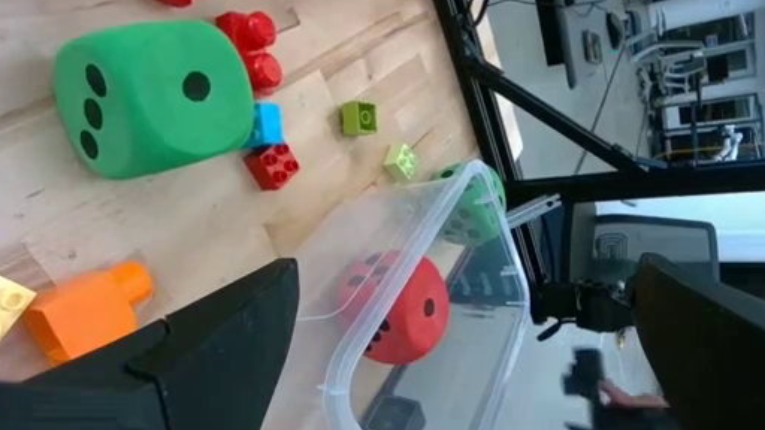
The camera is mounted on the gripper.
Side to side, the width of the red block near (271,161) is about 35 mm.
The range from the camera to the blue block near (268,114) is 371 mm.
